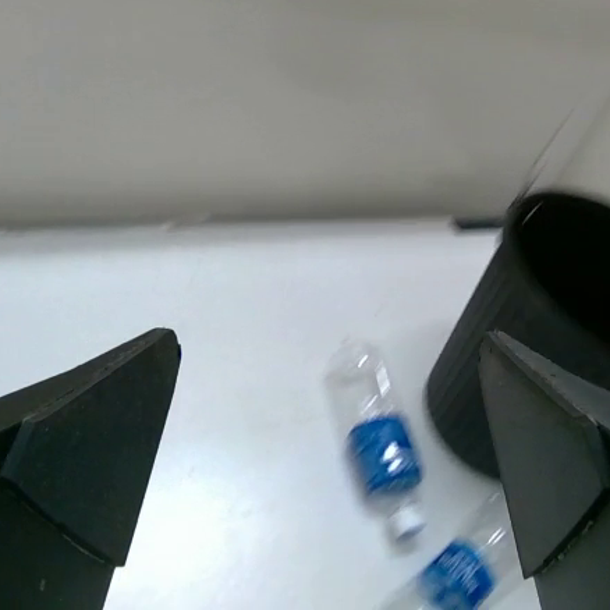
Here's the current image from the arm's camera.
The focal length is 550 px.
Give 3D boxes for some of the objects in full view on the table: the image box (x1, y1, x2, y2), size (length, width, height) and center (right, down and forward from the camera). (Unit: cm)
- clear plastic bottle: [327, 343, 425, 540], [23.8, 7.6, 5.9], [7.7, 13.1, 60.3] cm

